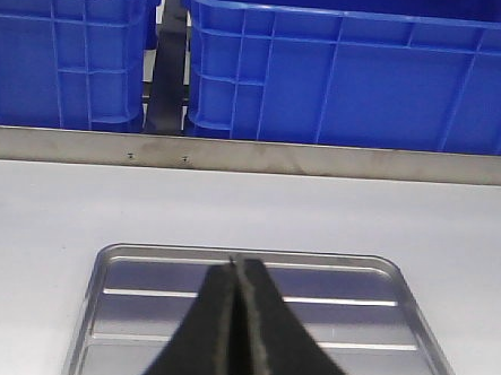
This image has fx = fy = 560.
Input: Is the grey metal tray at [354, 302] beyond where the jaws end up after a 100 millimetres advance along their pointing direction? Answer yes or no.
Output: Yes.
Input: Is the grey metal tray leftward or rightward of the gripper? Tell me briefly.
Output: Right, I think.
